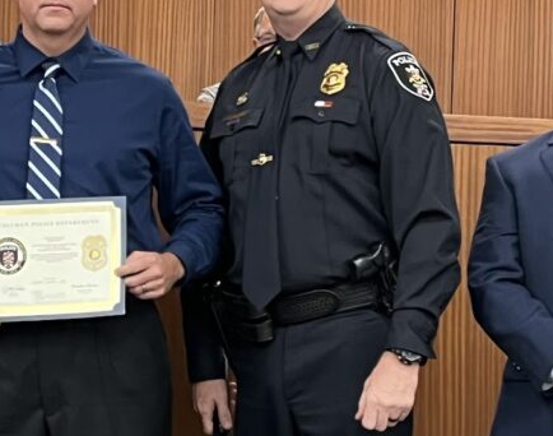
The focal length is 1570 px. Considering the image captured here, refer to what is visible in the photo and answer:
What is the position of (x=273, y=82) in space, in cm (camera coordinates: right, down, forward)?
(-1, -26, 304)

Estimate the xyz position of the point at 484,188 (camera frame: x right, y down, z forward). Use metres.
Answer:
(0.41, -0.06, 3.13)

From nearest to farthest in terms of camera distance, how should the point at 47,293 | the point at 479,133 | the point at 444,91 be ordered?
the point at 47,293 → the point at 479,133 → the point at 444,91

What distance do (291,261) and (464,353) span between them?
740 mm

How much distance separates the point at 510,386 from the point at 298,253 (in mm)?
475

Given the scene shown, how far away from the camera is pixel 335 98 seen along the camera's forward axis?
116 inches

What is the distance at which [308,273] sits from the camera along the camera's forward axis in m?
2.88

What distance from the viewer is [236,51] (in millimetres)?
6278

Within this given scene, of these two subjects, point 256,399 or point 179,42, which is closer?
point 256,399

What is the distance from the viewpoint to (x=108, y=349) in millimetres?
2881

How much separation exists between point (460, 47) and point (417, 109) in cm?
334

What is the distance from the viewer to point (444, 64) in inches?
243

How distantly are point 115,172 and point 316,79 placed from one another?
0.42 meters

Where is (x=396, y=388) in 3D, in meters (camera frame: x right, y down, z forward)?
(0.21, 0.30, 2.79)

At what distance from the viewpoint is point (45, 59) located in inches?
118

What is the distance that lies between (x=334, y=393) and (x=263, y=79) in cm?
63

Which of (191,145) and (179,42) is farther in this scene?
(179,42)

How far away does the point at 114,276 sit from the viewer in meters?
2.85

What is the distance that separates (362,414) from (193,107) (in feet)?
2.82

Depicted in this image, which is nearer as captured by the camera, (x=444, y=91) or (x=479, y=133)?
(x=479, y=133)

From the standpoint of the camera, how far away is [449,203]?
288cm

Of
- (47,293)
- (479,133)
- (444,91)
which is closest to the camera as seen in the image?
(47,293)

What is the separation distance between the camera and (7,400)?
285 cm
